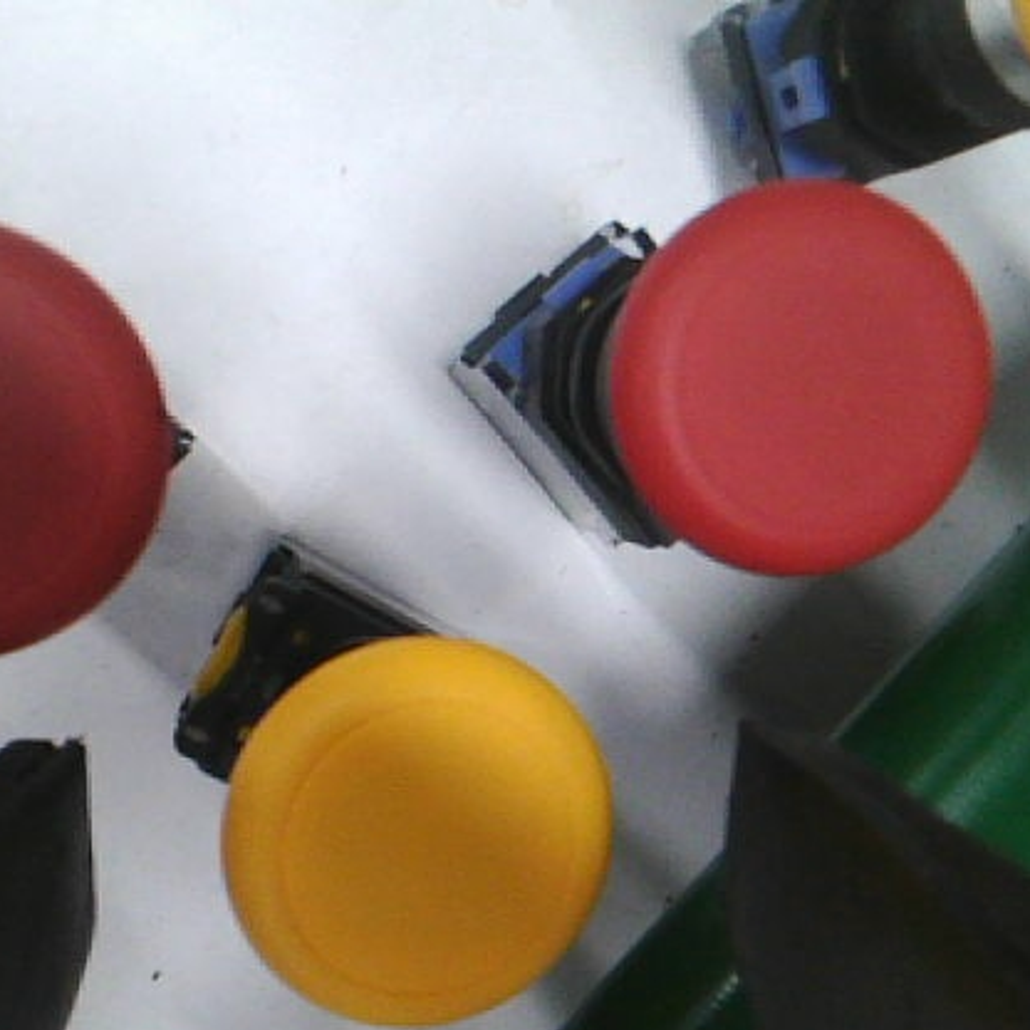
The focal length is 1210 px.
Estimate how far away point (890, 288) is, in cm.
11.6
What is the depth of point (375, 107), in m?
0.179
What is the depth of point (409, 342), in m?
0.184
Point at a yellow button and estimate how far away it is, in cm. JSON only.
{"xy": [417, 830], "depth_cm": 11.4}
